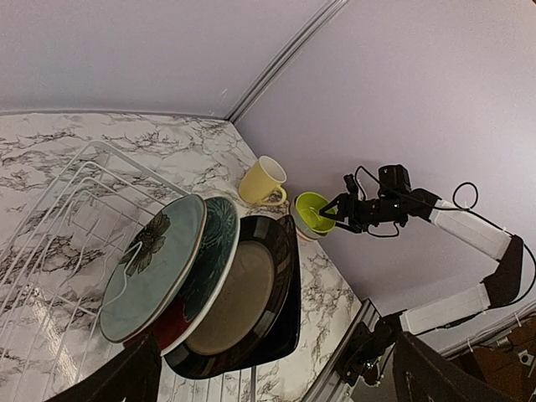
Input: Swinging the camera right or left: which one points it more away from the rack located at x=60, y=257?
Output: Right.
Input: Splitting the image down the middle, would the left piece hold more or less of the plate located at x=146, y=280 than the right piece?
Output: More.
